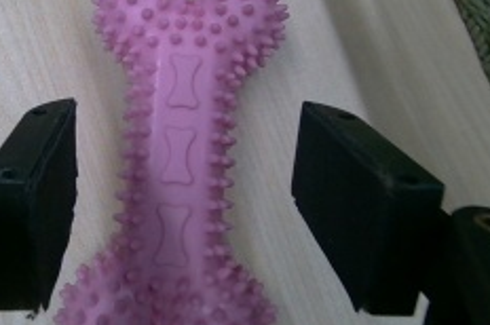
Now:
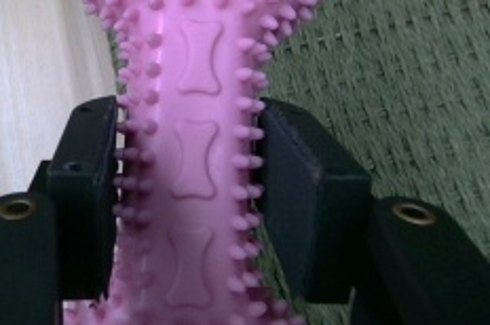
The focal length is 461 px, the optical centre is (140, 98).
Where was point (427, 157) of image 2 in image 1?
out of view
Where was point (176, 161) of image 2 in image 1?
moved
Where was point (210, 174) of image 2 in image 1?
moved
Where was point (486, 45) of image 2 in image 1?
out of view
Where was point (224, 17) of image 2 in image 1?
moved
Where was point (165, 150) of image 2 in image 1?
moved
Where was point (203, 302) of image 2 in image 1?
moved
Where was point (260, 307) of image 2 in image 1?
on the gripper
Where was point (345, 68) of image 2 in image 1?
out of view
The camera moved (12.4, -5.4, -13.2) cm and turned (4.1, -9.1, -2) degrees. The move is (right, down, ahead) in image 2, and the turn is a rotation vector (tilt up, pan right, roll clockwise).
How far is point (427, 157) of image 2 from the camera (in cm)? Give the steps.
Same point in image 1: out of view, so can't triangulate
Depth by eye ≈ 24.7 cm
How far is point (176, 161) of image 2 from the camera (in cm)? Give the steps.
Same point in image 1: it moved, so can't triangulate
Depth by eye ≈ 8.7 cm
